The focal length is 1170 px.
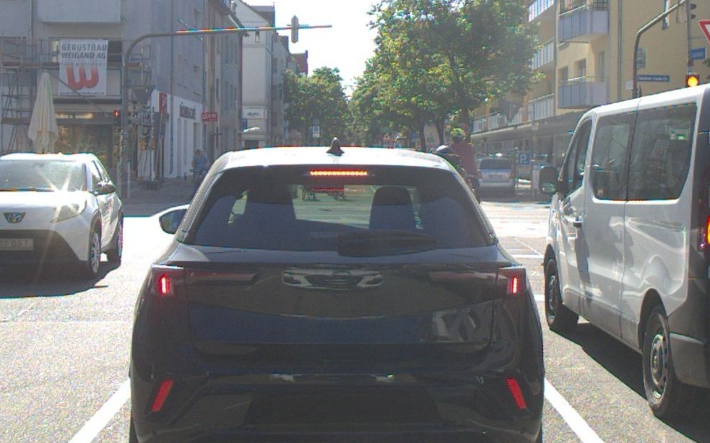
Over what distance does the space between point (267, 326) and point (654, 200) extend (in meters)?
3.55

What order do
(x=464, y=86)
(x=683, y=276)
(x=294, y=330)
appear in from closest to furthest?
(x=294, y=330), (x=683, y=276), (x=464, y=86)

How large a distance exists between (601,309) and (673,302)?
1781mm

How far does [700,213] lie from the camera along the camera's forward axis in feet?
21.6

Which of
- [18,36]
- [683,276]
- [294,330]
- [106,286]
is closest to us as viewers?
[294,330]

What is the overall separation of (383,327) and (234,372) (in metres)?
0.64

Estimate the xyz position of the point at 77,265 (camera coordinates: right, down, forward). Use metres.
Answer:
(-3.45, 0.51, 14.59)

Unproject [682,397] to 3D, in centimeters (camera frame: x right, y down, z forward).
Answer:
(190, 97, 680)

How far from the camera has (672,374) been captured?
7.08m

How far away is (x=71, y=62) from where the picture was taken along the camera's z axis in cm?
4418

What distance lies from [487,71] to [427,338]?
1959 inches

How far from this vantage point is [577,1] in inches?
2144

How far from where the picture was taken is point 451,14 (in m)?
52.4

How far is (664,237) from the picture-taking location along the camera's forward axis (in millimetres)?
7097

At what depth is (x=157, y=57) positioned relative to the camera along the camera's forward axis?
47.4m

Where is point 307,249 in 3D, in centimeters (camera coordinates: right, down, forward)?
(-19, 11, 476)

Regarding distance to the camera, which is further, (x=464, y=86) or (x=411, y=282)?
(x=464, y=86)

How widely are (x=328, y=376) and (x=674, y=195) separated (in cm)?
300

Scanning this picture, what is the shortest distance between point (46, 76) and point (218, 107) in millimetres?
29497

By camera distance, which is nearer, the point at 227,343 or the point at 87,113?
the point at 227,343

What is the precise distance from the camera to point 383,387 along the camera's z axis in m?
4.57

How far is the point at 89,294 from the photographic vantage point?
509 inches

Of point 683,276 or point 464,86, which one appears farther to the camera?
point 464,86
